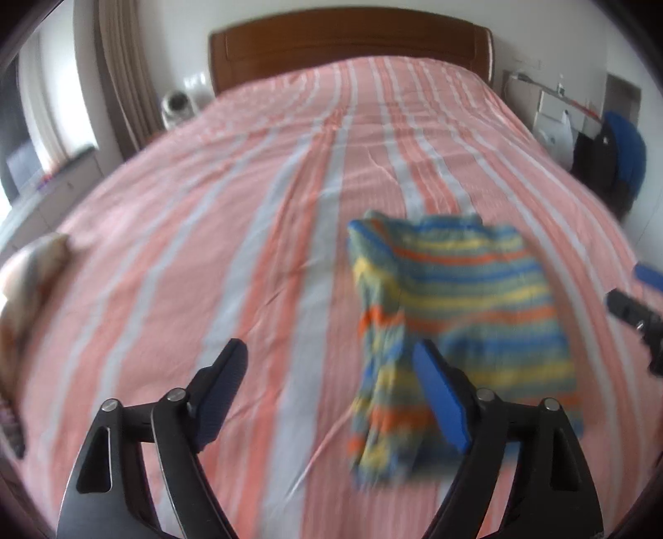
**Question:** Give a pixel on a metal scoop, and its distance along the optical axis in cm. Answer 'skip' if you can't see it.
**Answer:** skip

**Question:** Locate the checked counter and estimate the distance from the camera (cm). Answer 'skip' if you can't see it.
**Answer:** skip

**Question:** Do you see a bed anywhere?
**Answer:** yes

